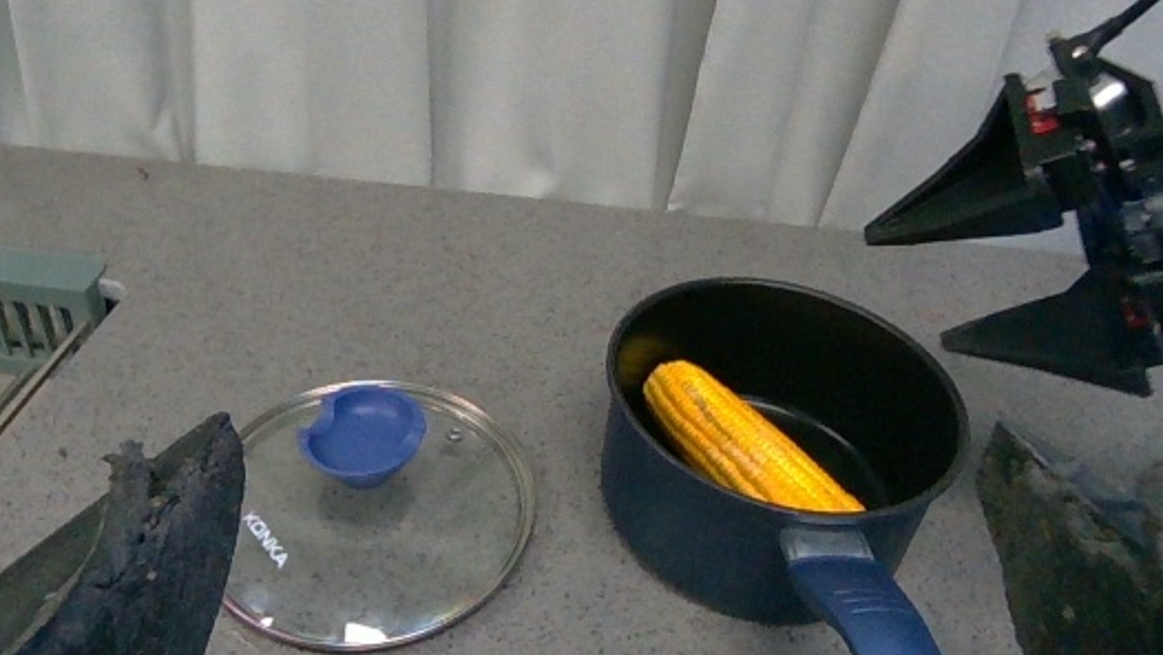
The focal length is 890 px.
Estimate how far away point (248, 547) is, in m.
0.417
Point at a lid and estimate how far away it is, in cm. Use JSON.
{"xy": [343, 565], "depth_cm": 41.4}
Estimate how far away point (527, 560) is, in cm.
42.5
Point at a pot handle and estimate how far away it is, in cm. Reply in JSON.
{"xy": [845, 587], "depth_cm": 31.8}
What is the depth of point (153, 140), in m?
0.742
